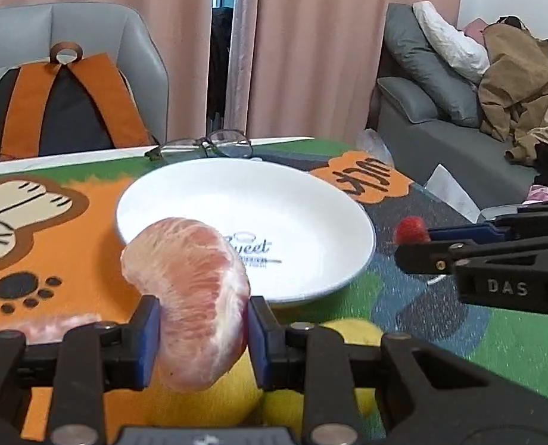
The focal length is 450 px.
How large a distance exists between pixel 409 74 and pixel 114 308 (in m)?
2.055

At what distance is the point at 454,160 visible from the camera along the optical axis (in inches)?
69.11

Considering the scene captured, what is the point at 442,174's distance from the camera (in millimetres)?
1735

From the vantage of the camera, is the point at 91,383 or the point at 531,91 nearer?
the point at 91,383

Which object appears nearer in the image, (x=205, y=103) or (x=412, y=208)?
(x=412, y=208)

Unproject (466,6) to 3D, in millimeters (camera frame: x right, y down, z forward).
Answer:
(1203, -1251, 2249)

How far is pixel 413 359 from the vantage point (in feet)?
0.291

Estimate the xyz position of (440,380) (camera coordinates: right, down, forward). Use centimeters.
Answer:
(3.7, 3.4, 8.7)

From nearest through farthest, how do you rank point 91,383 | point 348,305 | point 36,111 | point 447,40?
point 91,383, point 348,305, point 36,111, point 447,40

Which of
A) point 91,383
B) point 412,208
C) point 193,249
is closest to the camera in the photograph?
point 91,383

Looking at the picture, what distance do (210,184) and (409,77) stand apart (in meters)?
1.934

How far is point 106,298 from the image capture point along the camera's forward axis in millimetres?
294

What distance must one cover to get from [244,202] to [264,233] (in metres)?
0.043

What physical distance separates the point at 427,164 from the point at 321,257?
1.689m

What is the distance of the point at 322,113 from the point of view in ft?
6.496

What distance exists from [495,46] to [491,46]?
2.8cm

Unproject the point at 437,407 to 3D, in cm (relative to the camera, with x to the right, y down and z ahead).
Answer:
(2.9, 3.2, 6.8)

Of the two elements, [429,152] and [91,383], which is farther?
[429,152]

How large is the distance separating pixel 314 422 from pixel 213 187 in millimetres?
351

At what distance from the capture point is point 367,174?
541 mm

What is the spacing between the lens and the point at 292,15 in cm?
163.9

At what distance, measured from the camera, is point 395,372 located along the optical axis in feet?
0.284

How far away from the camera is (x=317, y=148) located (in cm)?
59.9
